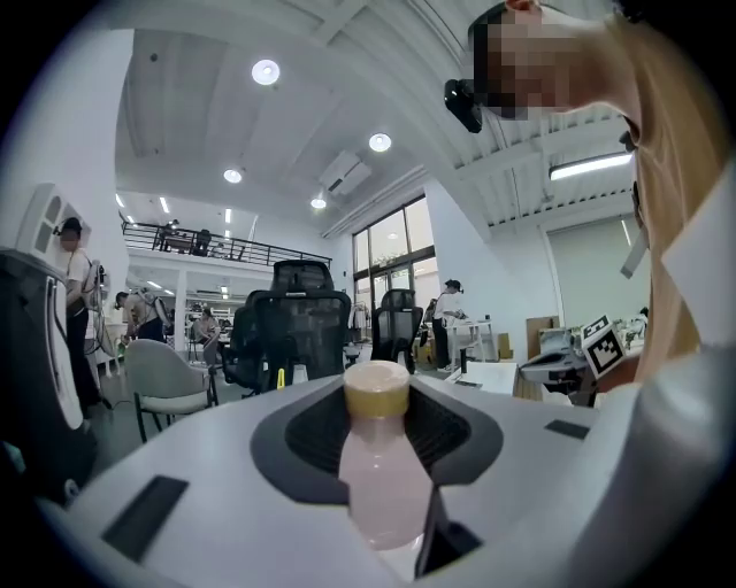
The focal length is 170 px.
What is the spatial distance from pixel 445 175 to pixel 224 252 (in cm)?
596.5

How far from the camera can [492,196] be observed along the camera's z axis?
6.873ft

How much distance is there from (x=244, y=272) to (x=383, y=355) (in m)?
5.100

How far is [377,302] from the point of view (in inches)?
204.22

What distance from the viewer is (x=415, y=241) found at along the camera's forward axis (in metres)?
4.381

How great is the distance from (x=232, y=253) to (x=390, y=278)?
485.1 cm

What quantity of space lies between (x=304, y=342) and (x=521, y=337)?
3528 millimetres

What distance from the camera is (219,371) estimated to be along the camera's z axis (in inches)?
84.10

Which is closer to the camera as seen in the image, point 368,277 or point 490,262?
point 490,262

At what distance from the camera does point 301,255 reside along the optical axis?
18.410 feet

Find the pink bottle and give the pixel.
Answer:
(385,495)

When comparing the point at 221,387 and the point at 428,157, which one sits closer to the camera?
the point at 428,157

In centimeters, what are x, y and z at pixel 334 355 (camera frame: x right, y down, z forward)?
(-18.9, 32.8, 86.1)

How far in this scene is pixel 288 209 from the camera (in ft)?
17.038

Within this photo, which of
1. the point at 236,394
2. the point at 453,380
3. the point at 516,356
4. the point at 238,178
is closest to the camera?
the point at 453,380

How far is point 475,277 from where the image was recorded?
10.337 ft

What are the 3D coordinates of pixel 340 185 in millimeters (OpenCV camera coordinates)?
(-835, -3017, 4418)

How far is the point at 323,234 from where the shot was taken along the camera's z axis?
19.892 ft
